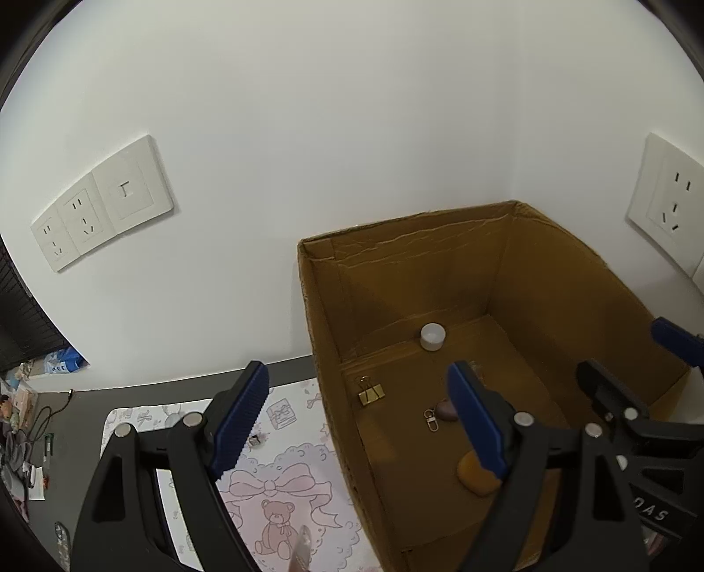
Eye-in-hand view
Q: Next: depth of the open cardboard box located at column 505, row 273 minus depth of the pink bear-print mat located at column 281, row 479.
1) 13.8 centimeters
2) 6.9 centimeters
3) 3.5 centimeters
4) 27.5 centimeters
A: 2
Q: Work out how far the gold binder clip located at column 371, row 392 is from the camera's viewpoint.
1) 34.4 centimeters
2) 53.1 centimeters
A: 1
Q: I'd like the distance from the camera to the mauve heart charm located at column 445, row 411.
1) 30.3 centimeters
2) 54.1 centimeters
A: 1
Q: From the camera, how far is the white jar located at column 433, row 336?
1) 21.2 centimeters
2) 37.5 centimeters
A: 2
